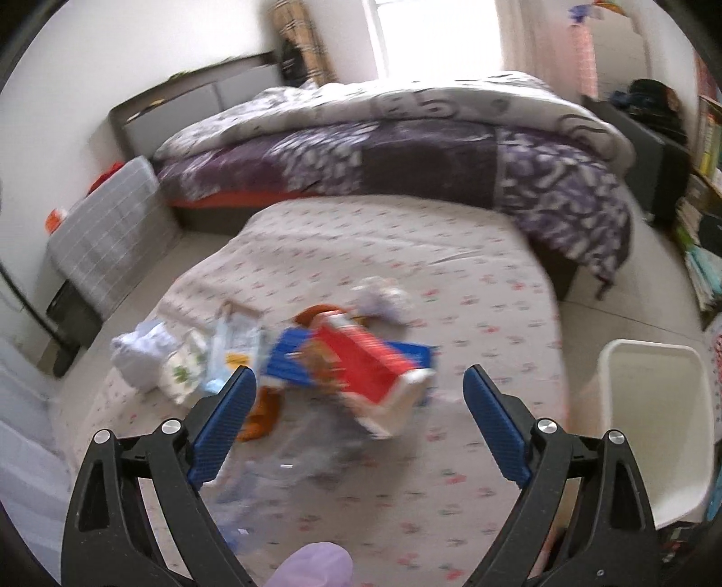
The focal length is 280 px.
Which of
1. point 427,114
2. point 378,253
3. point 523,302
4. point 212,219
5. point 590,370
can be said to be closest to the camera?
point 523,302

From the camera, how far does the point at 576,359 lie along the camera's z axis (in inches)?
18.05

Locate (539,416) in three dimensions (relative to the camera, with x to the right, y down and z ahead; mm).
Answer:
(155, 106, 190)

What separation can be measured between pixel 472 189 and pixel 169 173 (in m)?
1.32

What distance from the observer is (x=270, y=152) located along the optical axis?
640 millimetres

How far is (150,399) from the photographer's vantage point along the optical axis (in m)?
0.28

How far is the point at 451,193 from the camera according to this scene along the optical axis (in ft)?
1.52

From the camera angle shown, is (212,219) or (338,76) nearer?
(212,219)

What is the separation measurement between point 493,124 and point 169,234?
1448 millimetres

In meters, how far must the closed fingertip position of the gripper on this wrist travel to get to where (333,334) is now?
0.08

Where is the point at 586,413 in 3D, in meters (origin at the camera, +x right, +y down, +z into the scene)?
(0.365, 0.191, 0.309)

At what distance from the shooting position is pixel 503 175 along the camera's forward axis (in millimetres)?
398

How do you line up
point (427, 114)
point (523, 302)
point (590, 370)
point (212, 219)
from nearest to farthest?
1. point (523, 302)
2. point (590, 370)
3. point (427, 114)
4. point (212, 219)

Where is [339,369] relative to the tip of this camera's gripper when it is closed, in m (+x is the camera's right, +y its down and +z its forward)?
(-0.014, 0.014, 0.049)

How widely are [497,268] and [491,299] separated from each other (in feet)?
0.17

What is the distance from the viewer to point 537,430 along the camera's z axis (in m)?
0.06

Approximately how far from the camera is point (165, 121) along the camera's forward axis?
1138 mm

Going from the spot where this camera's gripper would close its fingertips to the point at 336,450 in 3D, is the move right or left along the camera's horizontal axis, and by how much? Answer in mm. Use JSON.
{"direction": "left", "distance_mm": 22}

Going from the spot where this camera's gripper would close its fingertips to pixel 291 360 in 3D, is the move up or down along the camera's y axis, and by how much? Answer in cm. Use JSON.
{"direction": "down", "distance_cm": 2.5}

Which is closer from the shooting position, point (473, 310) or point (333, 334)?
point (333, 334)

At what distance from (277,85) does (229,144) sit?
1.48 meters

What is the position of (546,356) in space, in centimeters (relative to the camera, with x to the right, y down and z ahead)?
(18.3, 6.0, 22.7)

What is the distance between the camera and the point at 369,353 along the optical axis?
0.632 ft

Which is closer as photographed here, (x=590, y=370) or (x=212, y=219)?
(x=590, y=370)

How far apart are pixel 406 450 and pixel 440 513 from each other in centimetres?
6.5

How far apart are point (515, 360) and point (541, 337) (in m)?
0.04

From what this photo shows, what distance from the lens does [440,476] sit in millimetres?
186
